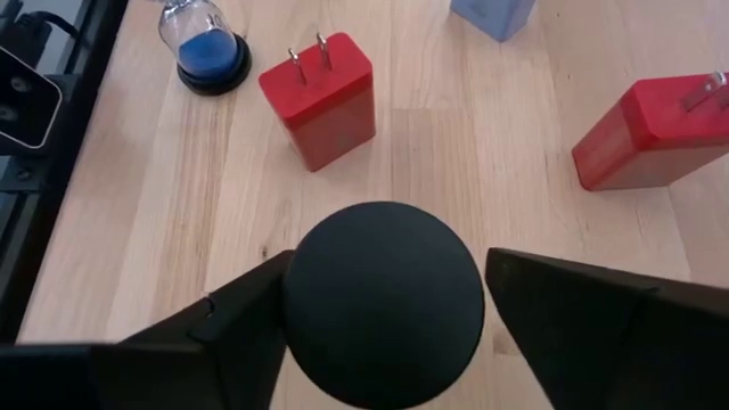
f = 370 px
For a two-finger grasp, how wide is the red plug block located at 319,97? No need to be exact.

Roughly 4 centimetres.

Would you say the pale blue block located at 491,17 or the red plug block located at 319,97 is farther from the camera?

The pale blue block.

